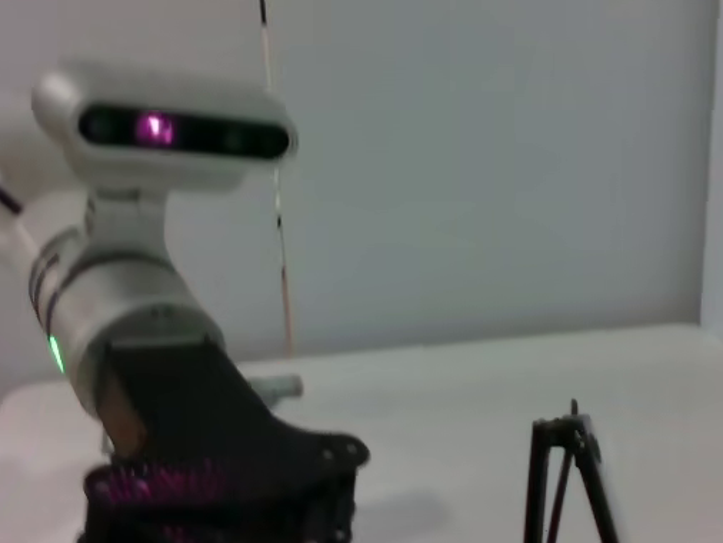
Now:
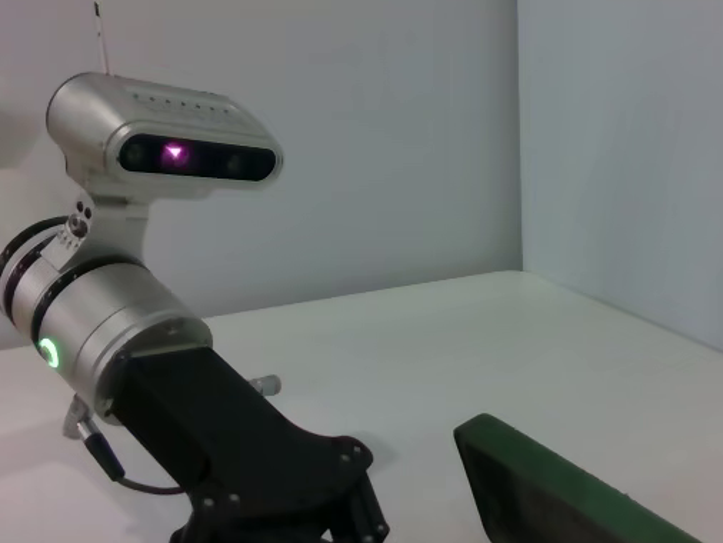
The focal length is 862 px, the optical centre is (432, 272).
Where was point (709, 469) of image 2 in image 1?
out of view
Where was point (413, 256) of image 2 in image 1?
[572, 296]
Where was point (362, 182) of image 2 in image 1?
[523, 214]
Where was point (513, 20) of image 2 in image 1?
[712, 44]
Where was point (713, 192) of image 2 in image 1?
out of view
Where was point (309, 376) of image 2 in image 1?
[443, 436]
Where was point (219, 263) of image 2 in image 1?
[366, 291]
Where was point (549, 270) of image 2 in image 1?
out of view
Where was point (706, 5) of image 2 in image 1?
out of view
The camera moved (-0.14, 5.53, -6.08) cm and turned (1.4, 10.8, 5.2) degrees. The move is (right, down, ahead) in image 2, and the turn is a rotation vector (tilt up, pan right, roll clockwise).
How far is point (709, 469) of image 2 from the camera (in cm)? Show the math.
In image 1: out of view, so can't triangulate
Estimated depth ≈ 51.3 cm
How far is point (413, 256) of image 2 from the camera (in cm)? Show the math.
In image 1: (572, 296)
Lens distortion: small
With the camera's turn undone = (572, 296) rotated by (-1.4, -10.8, -5.2) degrees = (411, 311)
Shift in y = 311 - 256 = 55 px
Pixels from centre = 311 - 272 = 39 px
Depth = (focal length · move down - pixels from centre · move ahead) / shift = (862 · 5.53 - 39 · (-6.08)) / 55 = (4766.86 - (-237.12)) / 55 = 5003.98 / 55 = 91.0 cm
